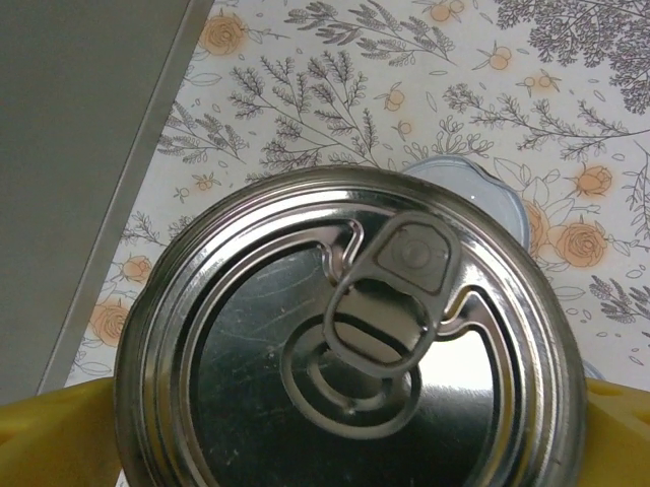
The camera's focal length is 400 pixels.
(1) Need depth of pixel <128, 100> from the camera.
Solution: about 9.5 in
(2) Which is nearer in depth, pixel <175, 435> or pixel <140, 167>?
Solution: pixel <175, 435>
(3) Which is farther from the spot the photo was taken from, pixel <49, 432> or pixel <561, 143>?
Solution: pixel <561, 143>
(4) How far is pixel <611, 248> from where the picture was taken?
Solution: about 9.2 in
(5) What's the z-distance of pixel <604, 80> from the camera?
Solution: about 9.4 in
